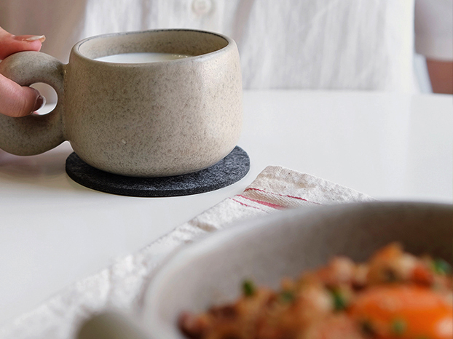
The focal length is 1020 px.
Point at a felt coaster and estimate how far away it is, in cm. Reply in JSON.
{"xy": [161, 182], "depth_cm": 52.6}
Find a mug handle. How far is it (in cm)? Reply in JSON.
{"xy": [31, 124], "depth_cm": 54.9}
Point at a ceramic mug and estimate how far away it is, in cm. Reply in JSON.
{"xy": [131, 103], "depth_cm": 50.5}
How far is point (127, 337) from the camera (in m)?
0.306
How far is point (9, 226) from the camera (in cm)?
48.9
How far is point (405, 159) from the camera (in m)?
0.556
